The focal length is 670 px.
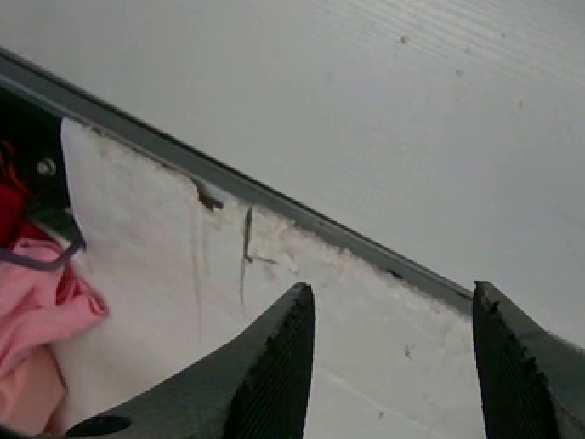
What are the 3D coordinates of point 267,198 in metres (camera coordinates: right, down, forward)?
(-0.014, -0.013, 0.410)

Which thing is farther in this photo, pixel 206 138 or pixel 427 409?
pixel 206 138

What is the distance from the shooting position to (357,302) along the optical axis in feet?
1.265

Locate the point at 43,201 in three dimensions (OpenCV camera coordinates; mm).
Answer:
(-186, -14, 540)

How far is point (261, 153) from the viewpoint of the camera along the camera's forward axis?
0.400m

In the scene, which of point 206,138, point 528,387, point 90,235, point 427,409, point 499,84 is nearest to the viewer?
point 528,387

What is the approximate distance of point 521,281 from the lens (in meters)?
0.324

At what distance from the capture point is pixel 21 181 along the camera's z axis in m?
0.534

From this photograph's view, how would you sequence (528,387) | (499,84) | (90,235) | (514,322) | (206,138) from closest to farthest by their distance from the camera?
(528,387), (514,322), (499,84), (206,138), (90,235)

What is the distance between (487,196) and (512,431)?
0.768 ft

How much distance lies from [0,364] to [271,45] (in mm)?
398

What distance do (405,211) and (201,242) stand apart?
0.154 metres

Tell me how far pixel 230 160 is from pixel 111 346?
9.81 inches

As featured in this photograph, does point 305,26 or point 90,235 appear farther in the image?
point 90,235

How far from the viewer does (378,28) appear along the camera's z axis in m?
0.320

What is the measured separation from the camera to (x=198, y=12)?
15.32 inches

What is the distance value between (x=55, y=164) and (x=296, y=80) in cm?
22.6

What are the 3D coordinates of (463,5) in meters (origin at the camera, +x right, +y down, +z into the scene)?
(0.076, -0.096, 0.289)

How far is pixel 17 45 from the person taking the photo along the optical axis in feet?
1.667

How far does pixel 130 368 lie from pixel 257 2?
34.8 centimetres

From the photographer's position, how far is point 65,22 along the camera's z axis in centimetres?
46.6

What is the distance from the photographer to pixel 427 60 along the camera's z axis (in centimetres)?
31.0

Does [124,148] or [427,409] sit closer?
[427,409]
